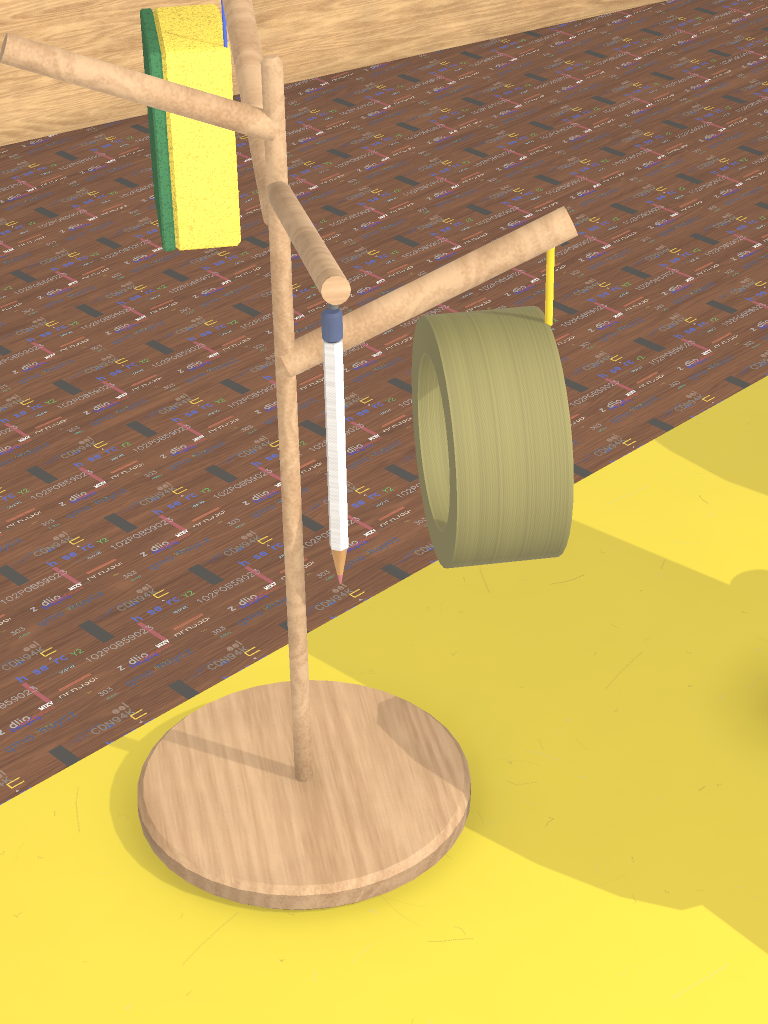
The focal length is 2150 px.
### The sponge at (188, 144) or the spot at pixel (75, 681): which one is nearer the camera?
The sponge at (188, 144).

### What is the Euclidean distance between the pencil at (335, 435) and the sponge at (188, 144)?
32 cm.

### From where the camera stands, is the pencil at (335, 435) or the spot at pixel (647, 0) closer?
The pencil at (335, 435).

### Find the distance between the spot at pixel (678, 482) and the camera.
123 cm.

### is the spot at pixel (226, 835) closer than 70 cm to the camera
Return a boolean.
False

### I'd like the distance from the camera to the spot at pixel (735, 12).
429 cm.

